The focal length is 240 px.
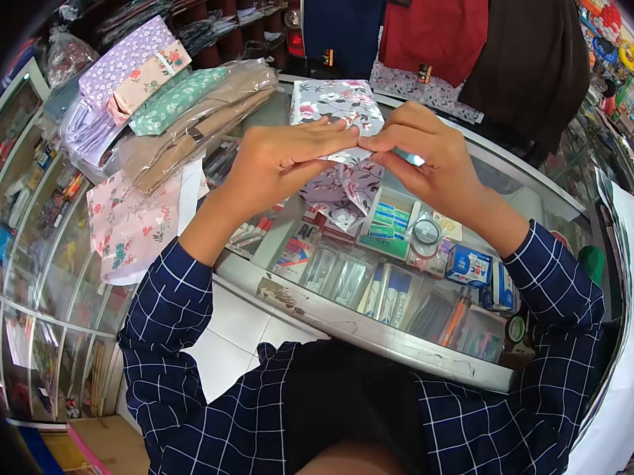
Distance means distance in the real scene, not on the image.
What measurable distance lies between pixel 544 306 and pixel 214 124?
47.3cm

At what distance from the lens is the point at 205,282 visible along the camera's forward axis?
0.225 m

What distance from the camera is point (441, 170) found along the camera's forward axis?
0.155 m

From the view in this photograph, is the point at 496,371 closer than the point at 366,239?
Yes

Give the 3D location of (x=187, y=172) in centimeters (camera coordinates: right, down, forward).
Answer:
(-18.6, -9.4, 30.6)

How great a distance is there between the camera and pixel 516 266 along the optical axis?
0.562ft

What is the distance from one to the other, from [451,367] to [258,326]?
114.9 centimetres

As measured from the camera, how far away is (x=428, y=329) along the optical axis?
0.392 m

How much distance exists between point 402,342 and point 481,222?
0.132 meters

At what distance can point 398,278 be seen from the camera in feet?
1.461

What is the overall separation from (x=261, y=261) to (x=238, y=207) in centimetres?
7.2

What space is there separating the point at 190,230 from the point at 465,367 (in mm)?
308

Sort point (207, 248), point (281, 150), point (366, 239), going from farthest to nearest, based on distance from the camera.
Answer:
1. point (366, 239)
2. point (207, 248)
3. point (281, 150)

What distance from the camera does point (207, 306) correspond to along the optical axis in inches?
9.47

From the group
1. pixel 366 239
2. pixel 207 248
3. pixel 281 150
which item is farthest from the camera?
pixel 366 239

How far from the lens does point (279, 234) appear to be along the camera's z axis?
0.273 meters

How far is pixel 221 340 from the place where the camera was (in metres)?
1.336

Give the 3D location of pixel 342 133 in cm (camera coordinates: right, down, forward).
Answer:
(2.1, -9.1, 19.8)

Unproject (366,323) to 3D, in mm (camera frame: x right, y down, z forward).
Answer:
(46, 81, 216)

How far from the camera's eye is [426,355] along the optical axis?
197 millimetres

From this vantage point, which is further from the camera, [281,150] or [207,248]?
[207,248]

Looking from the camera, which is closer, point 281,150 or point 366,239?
point 281,150

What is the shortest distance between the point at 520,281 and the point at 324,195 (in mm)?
231
